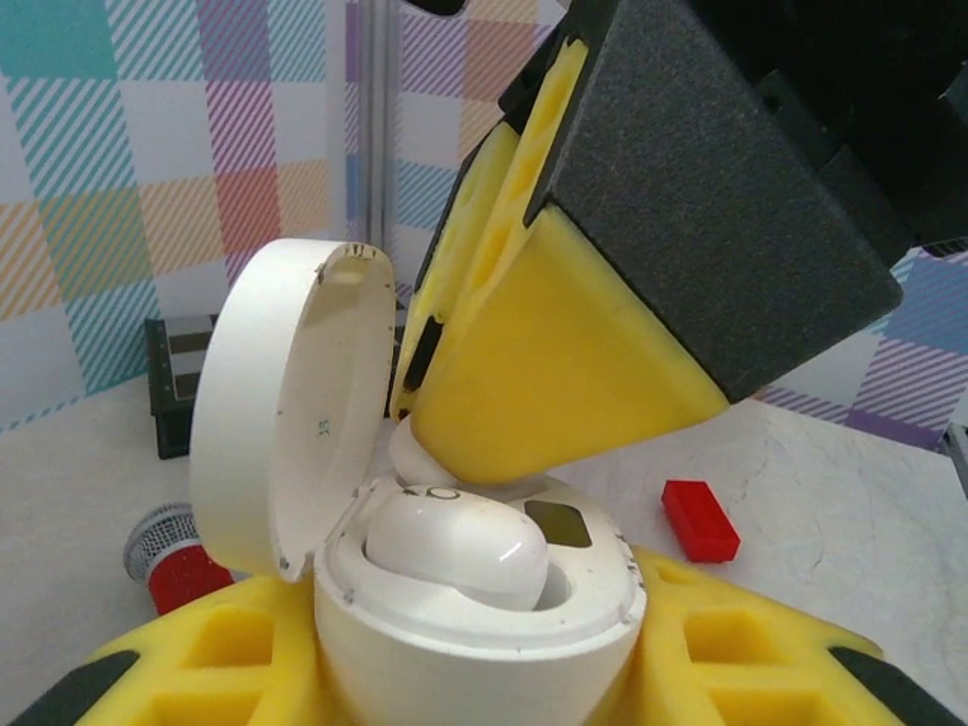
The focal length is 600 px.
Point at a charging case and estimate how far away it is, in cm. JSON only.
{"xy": [269, 442], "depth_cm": 5.5}
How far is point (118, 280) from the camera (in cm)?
54.5
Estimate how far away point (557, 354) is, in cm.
7.3
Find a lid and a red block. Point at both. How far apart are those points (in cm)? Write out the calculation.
Lid: at (260, 518), depth ≈ 5.7 cm
Red block: at (707, 537), depth ≈ 39.8 cm
Gap across the image ≈ 20.4 cm
Depth gap = 39.8 - 5.7 = 34.1 cm
Straight-line distance = √(gap across the image² + depth gap²) = √(20.4² + 34.1²) = 39.7 cm
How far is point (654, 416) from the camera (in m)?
0.074
